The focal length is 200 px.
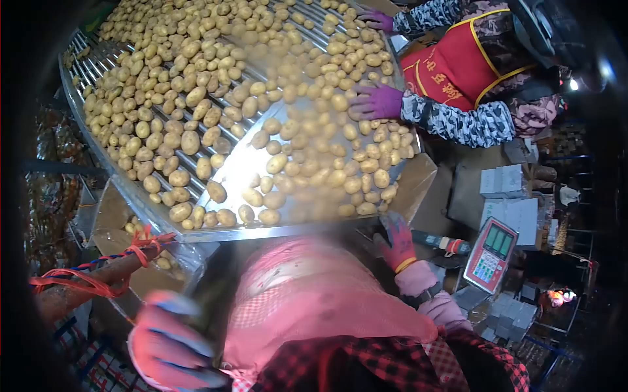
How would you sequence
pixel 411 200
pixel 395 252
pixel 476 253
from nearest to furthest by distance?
pixel 395 252 < pixel 476 253 < pixel 411 200

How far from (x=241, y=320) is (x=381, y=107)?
58.1 centimetres

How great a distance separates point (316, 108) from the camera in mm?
495

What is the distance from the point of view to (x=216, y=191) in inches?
16.68

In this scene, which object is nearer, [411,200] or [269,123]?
[269,123]

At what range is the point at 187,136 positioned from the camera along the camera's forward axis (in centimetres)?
38.7

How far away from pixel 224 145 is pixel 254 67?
250 mm

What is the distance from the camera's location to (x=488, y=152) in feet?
5.38

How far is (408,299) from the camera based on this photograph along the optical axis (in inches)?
14.72

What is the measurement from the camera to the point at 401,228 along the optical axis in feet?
1.59

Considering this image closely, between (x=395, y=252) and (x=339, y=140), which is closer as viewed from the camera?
(x=395, y=252)

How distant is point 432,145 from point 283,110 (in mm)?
1487

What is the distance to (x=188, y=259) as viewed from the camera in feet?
1.37

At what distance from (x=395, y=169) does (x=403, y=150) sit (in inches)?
2.66

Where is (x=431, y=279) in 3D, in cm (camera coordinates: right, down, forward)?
(23.6, 17.3, 38.0)

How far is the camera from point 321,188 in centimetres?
50.8

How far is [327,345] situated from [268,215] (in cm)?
37.1

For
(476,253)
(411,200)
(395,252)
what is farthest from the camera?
(411,200)

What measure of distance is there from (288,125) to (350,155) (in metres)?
0.19

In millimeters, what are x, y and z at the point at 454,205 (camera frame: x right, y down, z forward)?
(1064, 30, 1413)

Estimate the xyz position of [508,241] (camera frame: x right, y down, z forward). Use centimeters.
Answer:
(64.9, 13.9, 47.9)

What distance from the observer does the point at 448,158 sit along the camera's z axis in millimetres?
1562

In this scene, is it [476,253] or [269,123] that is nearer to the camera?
[269,123]
